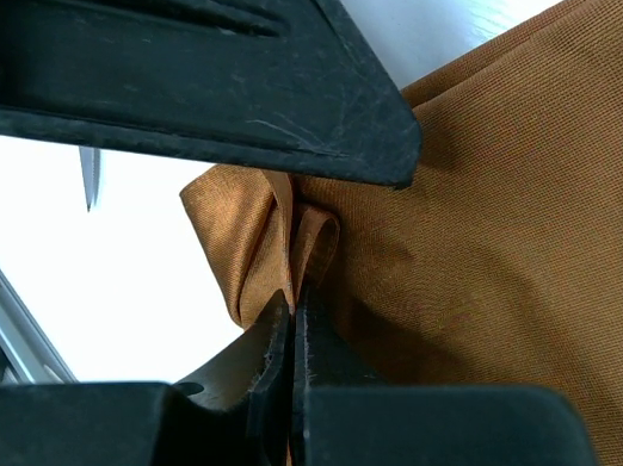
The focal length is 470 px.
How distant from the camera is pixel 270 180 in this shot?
0.427 feet

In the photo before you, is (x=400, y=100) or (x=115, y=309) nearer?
(x=400, y=100)

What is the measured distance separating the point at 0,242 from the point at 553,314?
310 millimetres

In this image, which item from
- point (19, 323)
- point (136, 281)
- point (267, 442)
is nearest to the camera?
point (267, 442)

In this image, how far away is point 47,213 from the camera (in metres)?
0.252

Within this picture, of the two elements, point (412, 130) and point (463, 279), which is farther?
point (463, 279)

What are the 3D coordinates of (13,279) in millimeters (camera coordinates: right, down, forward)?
(-181, 28, 285)

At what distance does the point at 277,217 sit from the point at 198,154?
0.057 m

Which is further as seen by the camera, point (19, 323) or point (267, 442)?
point (19, 323)

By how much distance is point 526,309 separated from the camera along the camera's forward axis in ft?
0.352

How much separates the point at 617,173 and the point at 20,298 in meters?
0.327

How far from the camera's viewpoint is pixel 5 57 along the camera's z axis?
0.235ft

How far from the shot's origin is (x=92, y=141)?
7.5cm

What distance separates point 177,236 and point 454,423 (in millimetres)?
171

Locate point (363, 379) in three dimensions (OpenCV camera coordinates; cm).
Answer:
(0.9, 2.4, 7.8)

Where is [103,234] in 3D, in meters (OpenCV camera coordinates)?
(-0.098, 0.001, 0.223)

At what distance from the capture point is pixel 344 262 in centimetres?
13.6

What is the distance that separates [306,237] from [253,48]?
0.061 m

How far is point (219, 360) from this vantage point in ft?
0.292

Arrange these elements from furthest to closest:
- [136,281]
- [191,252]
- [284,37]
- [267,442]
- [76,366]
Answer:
[76,366] > [136,281] > [191,252] > [284,37] > [267,442]

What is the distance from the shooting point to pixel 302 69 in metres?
0.084

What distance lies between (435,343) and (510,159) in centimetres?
5.1

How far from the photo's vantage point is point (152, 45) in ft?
0.252
